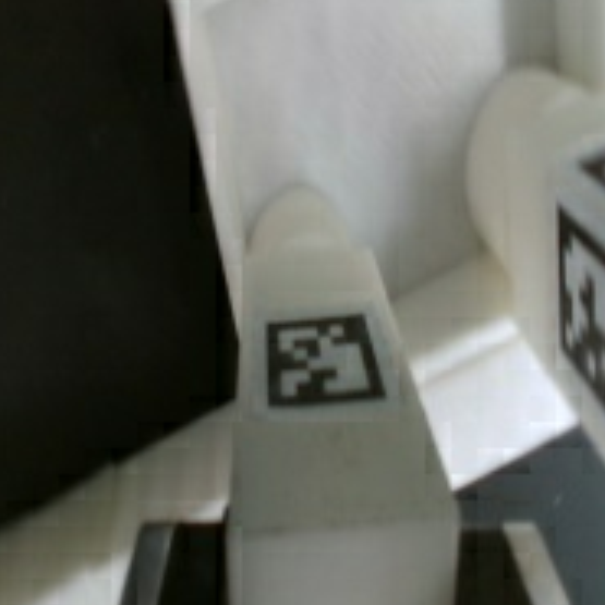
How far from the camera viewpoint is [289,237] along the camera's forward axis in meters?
0.14

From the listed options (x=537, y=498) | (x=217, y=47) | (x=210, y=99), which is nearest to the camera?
(x=210, y=99)

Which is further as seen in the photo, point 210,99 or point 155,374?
point 155,374

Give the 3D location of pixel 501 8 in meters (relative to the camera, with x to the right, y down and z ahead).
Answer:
(0.056, -0.046, 0.144)

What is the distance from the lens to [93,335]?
0.15 m

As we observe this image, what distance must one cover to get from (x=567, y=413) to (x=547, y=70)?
0.180ft

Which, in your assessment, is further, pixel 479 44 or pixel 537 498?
pixel 537 498

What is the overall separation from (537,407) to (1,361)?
15.3cm

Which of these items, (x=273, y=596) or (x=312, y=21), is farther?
(x=312, y=21)

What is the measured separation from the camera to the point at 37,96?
0.14m

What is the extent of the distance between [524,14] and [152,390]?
0.12 metres

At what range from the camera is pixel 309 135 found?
147 millimetres

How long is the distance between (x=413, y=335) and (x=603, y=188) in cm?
5.6

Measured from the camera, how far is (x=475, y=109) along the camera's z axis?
14.9 centimetres

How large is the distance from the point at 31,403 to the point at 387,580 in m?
0.13

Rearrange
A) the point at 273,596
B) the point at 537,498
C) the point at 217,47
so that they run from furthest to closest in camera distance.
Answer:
the point at 537,498 > the point at 217,47 > the point at 273,596

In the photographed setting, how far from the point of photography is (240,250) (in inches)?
5.14

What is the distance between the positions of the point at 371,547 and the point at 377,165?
9.3 cm

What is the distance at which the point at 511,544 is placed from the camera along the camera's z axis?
0.08 m

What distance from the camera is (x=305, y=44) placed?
14.1cm

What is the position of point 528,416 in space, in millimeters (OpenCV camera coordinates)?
(61, 17, 140)

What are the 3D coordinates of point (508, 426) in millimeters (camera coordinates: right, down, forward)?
(55, 19, 140)

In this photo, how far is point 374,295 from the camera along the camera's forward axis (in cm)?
9.4
